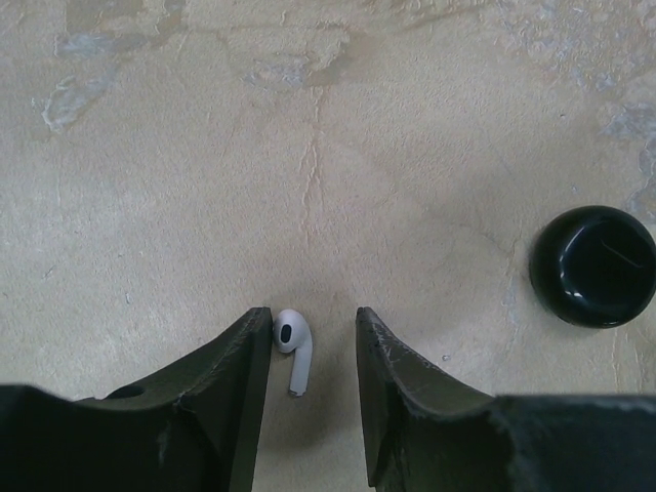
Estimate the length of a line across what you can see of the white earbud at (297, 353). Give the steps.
Real span ≈ 3.0 cm
Edge pixels: (284, 310), (307, 384)
Span in pixels = √((307 - 284)² + (384 - 310)²) = 77 px
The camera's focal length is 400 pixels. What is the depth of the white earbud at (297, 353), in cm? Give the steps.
Depth = focal length · real span / span in pixels = 400 · 3.0 / 77 = 15.6 cm
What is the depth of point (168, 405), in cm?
6.0
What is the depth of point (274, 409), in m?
0.153
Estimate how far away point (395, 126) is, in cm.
16.3
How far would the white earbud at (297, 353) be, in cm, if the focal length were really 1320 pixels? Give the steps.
Depth = focal length · real span / span in pixels = 1320 · 3.0 / 77 = 51.4 cm
